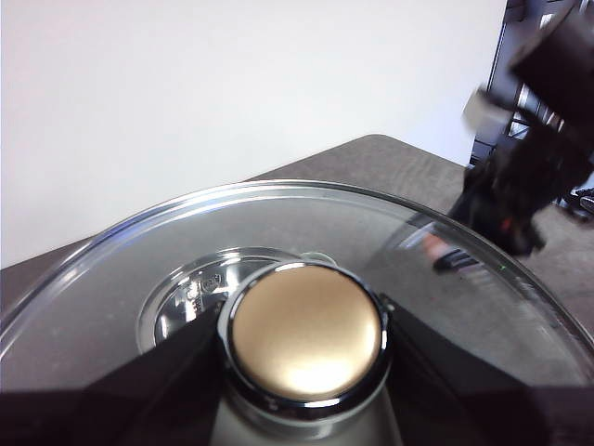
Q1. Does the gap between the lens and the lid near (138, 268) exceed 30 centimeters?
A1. No

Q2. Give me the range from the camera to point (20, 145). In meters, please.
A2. Close to 0.697 meters.

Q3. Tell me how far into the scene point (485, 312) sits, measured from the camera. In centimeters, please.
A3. It's 17.0 centimeters away.

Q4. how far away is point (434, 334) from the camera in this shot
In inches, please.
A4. Close to 4.0 inches.

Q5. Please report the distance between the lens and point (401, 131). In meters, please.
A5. Depth: 1.405 meters.

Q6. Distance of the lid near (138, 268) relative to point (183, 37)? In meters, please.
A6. Approximately 0.733 meters.

